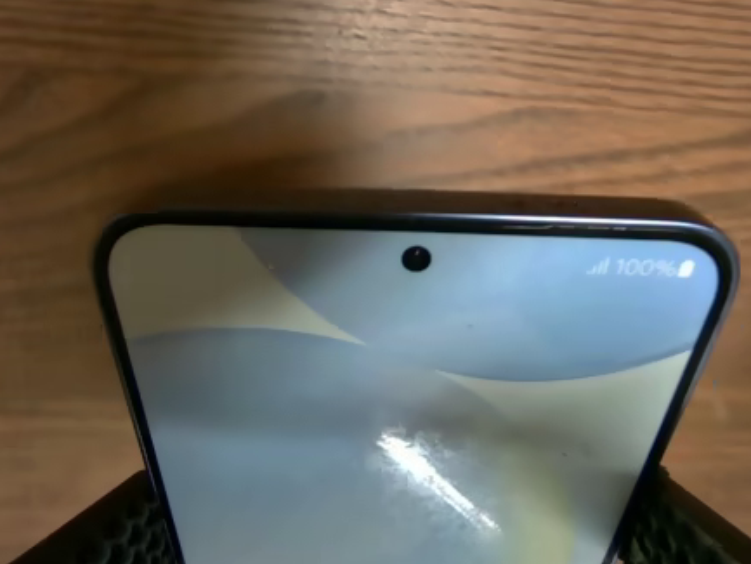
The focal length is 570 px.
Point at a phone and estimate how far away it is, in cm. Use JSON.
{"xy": [408, 375], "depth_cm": 7.1}
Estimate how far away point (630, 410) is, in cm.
7.5
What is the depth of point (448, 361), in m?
0.070
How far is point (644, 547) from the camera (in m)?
0.080
